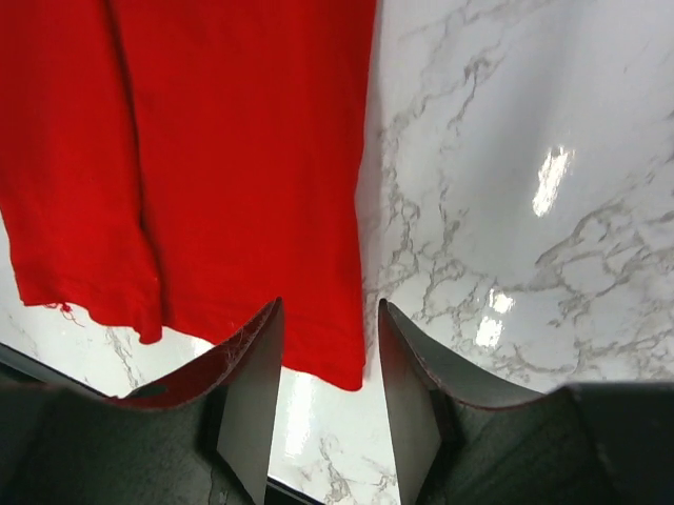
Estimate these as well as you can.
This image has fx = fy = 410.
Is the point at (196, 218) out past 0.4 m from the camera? nope
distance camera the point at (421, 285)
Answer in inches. 6.9 in
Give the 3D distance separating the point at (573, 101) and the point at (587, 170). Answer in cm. 2.3 cm
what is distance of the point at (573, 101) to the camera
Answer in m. 0.132 m
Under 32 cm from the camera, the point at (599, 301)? yep
